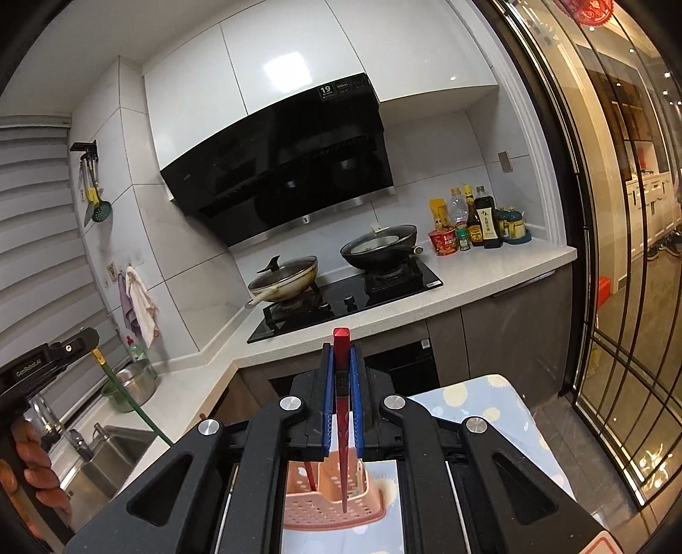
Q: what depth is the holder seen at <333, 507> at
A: 10.0 inches.
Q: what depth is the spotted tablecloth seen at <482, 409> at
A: 16.1 inches.
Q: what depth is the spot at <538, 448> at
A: 10.8 inches.
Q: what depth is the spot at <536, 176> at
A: 29.6 inches.
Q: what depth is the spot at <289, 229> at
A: 49.9 inches.
